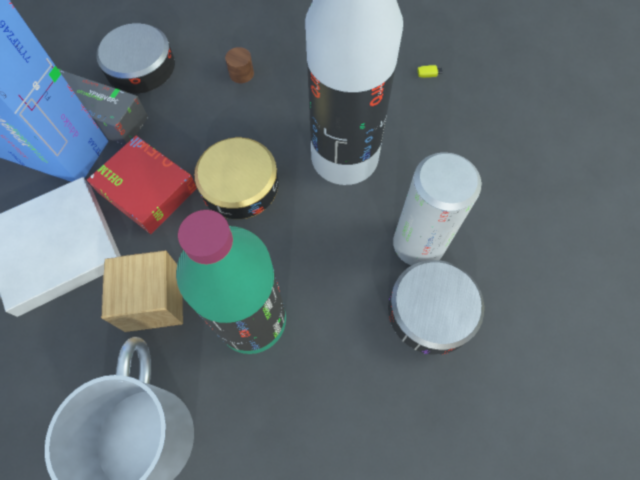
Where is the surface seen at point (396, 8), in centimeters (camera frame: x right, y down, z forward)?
(5.7, -17.2, 35.8)

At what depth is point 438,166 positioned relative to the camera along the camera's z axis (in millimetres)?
383

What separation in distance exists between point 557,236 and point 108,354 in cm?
46.5

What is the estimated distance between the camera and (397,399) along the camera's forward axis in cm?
44.1

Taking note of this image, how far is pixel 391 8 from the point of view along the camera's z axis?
0.350 m

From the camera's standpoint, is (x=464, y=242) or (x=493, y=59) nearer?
(x=464, y=242)

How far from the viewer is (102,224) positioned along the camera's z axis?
19.37 inches

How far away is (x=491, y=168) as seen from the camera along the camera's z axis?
0.538 meters

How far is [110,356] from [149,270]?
0.098m

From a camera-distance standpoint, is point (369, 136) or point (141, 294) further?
point (369, 136)

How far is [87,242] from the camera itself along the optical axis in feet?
1.586

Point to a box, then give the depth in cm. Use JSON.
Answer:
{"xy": [143, 184], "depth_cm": 50.1}

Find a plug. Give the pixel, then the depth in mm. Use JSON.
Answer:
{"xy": [429, 71], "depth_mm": 583}

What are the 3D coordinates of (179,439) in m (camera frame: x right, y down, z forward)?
(-0.113, 0.160, 0.387)

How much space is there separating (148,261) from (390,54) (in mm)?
273

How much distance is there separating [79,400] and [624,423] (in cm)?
46.4

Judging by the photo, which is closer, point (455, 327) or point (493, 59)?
point (455, 327)

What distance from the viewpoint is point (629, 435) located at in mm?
427

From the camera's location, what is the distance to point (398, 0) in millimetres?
643
